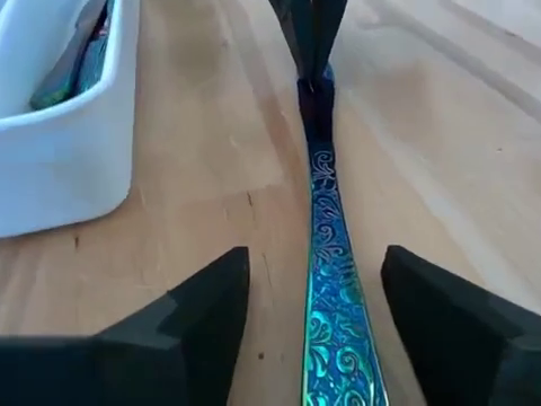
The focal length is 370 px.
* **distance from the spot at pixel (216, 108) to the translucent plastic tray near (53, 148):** 9 centimeters
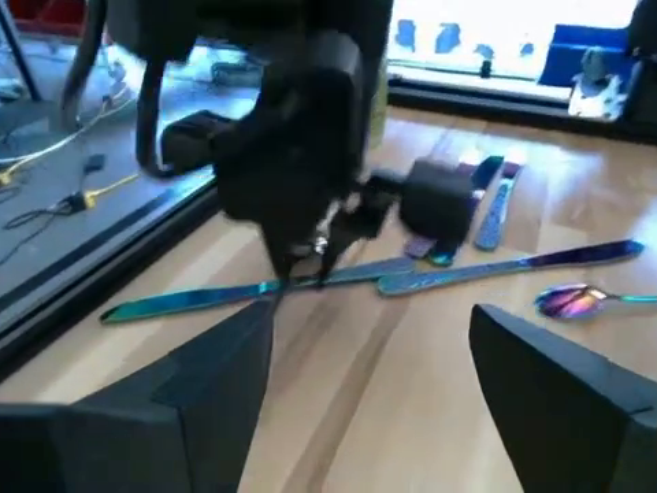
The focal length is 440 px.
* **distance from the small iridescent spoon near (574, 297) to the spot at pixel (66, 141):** 269 centimeters
